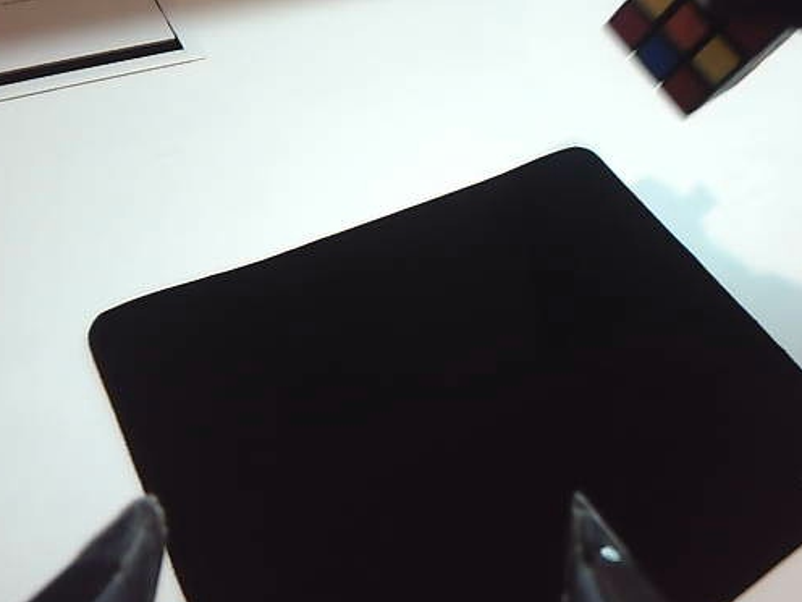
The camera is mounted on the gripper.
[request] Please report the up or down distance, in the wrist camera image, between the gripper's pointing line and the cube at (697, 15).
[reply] up 0.3 inches
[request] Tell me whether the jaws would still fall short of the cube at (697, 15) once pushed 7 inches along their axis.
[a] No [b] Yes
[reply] [b] Yes
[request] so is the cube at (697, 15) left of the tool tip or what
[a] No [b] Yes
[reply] [a] No
